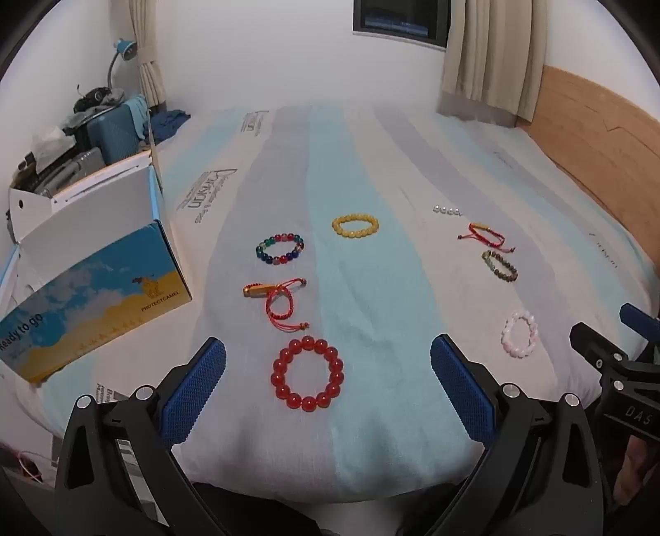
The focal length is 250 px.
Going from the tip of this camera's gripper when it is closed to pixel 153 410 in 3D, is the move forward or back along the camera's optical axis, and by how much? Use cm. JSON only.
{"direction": "back", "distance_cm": 7.5}

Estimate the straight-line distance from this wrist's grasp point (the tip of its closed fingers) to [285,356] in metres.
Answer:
0.12

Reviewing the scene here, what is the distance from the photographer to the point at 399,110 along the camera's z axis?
3.308 ft

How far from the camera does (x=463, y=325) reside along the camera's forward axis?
26.6cm

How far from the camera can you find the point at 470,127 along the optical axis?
0.98 metres

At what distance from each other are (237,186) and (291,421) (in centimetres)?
46.1

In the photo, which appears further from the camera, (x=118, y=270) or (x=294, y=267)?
(x=294, y=267)

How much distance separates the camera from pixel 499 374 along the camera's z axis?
0.22 meters

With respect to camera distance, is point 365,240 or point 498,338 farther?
point 365,240

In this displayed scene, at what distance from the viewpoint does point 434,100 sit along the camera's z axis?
103.2 centimetres

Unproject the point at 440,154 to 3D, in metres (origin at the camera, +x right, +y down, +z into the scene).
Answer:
(0.364, -0.378, 0.706)

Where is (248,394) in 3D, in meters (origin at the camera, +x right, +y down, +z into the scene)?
(-0.074, 0.115, 0.208)

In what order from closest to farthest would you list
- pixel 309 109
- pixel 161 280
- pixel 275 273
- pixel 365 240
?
pixel 161 280 → pixel 275 273 → pixel 365 240 → pixel 309 109

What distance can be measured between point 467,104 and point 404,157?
0.89 meters

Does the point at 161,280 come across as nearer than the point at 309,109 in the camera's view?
Yes

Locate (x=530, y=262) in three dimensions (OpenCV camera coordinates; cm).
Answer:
(36.0, -1.5, 34.7)

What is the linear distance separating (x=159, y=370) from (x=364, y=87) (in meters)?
1.32

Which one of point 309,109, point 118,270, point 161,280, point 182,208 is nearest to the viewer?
point 118,270

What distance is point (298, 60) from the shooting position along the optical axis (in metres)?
0.87

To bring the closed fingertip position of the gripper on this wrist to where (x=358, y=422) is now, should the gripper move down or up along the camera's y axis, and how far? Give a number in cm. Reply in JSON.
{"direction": "down", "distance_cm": 10.1}

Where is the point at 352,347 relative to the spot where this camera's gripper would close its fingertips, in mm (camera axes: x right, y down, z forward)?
(25, 44, 120)

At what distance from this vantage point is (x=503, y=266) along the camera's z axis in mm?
336

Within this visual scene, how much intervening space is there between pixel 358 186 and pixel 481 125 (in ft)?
3.56

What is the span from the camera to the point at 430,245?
36.2cm

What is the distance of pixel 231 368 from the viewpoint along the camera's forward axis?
0.22 m

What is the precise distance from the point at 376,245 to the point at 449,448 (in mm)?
277

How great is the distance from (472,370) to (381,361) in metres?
0.17
